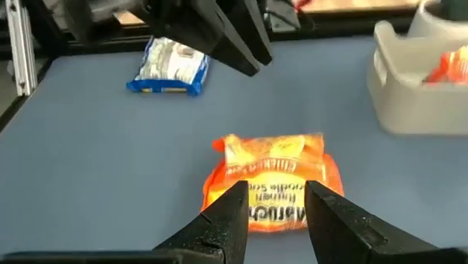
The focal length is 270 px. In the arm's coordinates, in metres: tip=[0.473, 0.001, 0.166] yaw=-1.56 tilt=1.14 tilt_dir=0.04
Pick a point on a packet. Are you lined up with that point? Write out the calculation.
Packet: pixel (271, 179)
Going straight down, the gripper lands: below the picture
Error right in the picture ≈ -0.005 m
Error up in the picture ≈ 0.095 m
Picture right, in the arm's axes = (cos(yaw), sin(yaw)) = (cos(-1.56), sin(-1.56)) = (0.011, -1.000)
Picture up, in the arm's axes = (-sin(yaw), cos(yaw)) = (1.000, 0.011)
Move = error right × picture right + error up × picture up = -0.005 × (0.011, -1.000) + 0.095 × (1.000, 0.011) = (0.095, 0.006) m
Target = tip + move = (0.473, 0.001) + (0.095, 0.006) = (0.568, 0.007) m
Length of the move = √(0.095² + 0.006²) = 0.095 m
Lined up (within 0.02 m)? 0.095 ≥ 0.02, so no
